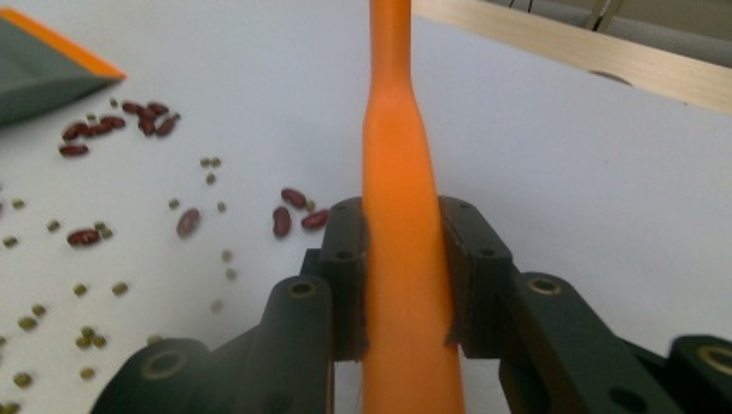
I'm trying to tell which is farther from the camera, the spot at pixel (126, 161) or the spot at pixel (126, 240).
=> I think the spot at pixel (126, 161).
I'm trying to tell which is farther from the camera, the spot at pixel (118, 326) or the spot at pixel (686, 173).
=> I think the spot at pixel (686, 173).
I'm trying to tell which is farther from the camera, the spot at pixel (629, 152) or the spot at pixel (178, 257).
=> I think the spot at pixel (629, 152).
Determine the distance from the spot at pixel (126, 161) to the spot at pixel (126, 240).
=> Estimated: 2.3 inches.
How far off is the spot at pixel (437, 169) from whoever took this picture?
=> Roughly 8.3 inches from the viewpoint.
